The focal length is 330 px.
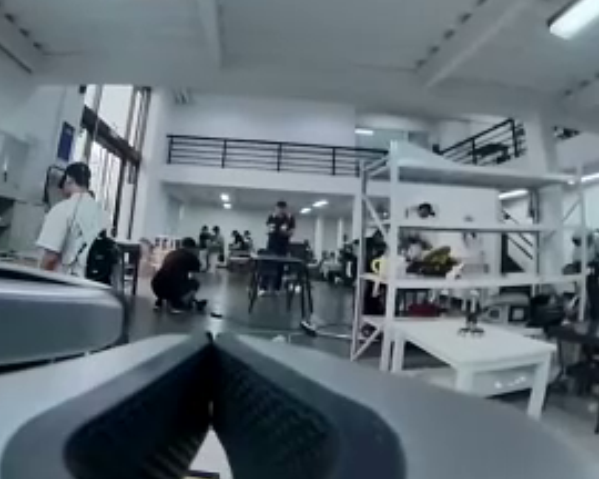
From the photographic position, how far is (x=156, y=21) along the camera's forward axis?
2149mm

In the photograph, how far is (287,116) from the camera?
478.0 cm

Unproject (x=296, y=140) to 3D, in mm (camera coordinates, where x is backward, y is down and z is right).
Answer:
(-4810, -1431, -18)

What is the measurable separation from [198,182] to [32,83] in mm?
2613

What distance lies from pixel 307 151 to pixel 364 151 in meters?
0.885

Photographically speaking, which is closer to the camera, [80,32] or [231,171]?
[80,32]

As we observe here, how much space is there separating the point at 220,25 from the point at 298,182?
9.289ft

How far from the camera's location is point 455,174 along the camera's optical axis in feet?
8.756

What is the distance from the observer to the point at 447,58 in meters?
2.523

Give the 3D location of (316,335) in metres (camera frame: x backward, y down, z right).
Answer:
(-3.686, 1.029, 0.191)

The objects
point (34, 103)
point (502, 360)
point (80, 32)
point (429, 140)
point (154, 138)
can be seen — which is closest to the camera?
point (502, 360)

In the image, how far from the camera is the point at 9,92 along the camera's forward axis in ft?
6.998

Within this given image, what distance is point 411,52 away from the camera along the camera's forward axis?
269.8 cm

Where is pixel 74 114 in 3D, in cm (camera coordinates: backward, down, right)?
(-324.8, -146.3, -269.7)

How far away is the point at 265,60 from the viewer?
9.033 ft

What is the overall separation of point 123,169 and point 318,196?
117.80 inches

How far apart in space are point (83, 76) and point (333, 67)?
95.54 inches

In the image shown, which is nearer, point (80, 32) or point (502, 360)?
point (502, 360)

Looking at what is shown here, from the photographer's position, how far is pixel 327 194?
16.683ft

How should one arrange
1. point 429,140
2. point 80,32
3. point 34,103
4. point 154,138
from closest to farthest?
point 80,32, point 34,103, point 154,138, point 429,140

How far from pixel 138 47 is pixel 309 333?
3437 millimetres

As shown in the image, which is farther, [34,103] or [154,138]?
[154,138]

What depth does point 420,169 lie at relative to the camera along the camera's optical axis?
8.301ft
